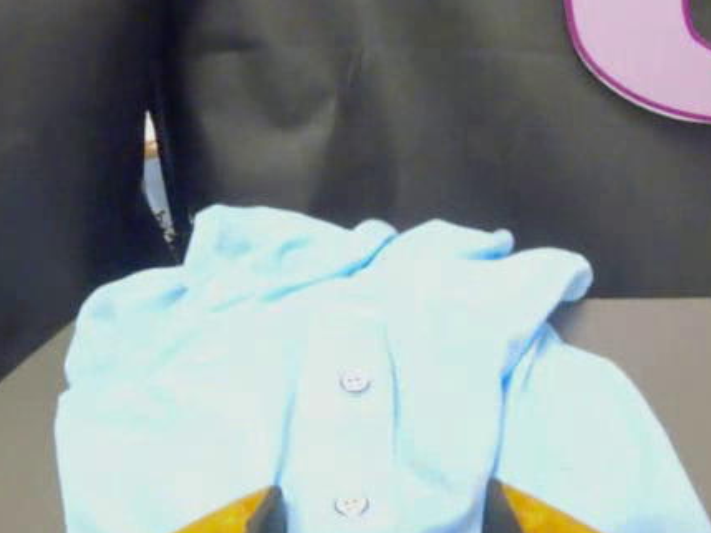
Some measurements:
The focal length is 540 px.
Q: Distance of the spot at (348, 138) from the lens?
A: Estimated at 48.7 centimeters.
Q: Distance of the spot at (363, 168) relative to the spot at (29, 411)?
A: Estimated: 37.8 centimeters.
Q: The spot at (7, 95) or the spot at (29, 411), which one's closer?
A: The spot at (29, 411) is closest.
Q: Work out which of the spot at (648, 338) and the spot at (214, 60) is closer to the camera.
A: Closer: the spot at (648, 338)
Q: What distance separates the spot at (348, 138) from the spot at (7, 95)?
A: That's roughly 30.2 centimeters.
